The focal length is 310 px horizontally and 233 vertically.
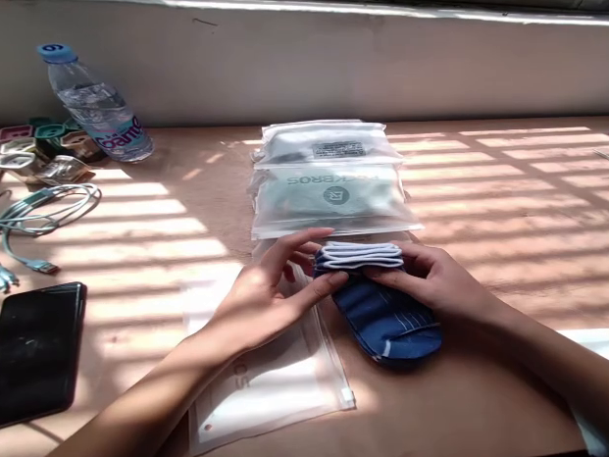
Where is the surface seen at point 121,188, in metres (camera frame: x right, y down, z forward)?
(-0.263, -0.079, 0.479)

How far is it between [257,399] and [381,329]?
0.452 feet

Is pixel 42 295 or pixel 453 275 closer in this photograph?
pixel 453 275

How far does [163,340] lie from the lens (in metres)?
0.34

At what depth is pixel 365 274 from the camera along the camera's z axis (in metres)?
0.29

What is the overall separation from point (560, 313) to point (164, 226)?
503 millimetres

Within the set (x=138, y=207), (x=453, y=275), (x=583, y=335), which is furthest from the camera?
(x=138, y=207)

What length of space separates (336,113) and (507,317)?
50.2 cm

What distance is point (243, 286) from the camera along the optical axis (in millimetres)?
280

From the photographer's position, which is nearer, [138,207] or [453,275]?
[453,275]

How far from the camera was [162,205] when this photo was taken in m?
0.46

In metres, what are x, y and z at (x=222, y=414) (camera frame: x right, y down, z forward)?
(-0.069, 0.212, 0.293)

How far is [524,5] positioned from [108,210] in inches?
29.20

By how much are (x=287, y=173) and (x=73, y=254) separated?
0.952 feet

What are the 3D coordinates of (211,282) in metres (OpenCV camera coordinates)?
(-0.105, 0.080, 0.377)

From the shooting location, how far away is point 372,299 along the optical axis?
0.30m

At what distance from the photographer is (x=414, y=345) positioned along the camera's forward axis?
0.28m

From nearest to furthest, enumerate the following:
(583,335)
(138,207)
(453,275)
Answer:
(453,275)
(583,335)
(138,207)

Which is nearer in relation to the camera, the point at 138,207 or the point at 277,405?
the point at 277,405

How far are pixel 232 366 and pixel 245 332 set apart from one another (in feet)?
0.26

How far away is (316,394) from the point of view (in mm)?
301

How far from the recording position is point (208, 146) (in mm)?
529

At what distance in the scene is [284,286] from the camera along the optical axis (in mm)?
343
